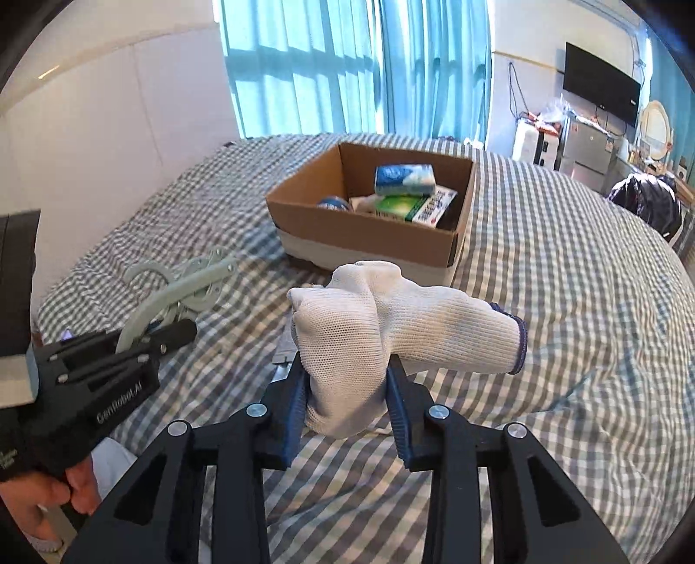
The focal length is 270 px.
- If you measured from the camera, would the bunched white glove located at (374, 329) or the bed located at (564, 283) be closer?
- The bunched white glove
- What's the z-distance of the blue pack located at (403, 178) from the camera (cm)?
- 29.3 centimetres
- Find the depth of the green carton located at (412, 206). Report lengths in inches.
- 11.5 inches
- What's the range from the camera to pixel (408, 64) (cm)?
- 153.5 centimetres
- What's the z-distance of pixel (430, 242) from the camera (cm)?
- 23.3 centimetres
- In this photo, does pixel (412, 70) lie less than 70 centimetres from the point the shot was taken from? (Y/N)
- N
